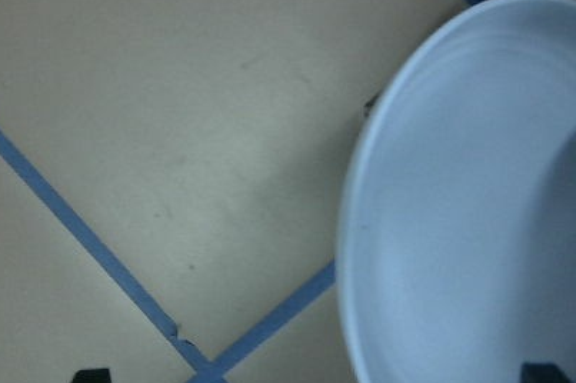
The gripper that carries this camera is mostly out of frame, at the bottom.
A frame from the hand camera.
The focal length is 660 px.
Operator: Determine the lateral and vertical displacement of the end effector required to align it with the plate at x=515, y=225 in the gripper's own frame. Roughly is fine.
Robot: Just 11 centimeters right and 0 centimeters up.
Operator: how far is the plate in front of gripper along the direction its pointing
Roughly is fine.
Robot: Approx. 15 centimeters.
